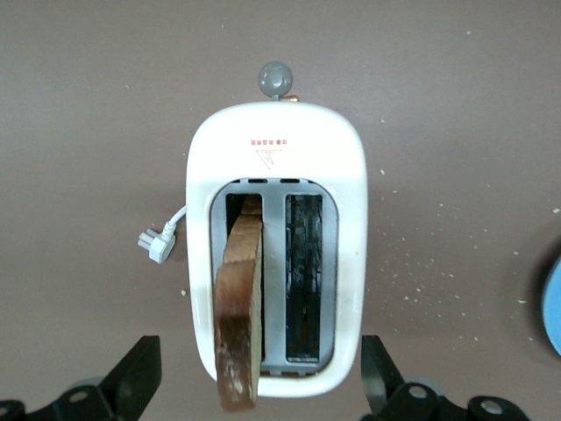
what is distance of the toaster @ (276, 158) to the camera around 0.223 meters
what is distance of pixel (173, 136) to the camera around 0.388 meters
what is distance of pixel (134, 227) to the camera around 0.414 meters
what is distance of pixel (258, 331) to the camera around 0.221 meters
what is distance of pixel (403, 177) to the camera around 0.378 meters
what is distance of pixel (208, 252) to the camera around 0.242 meters
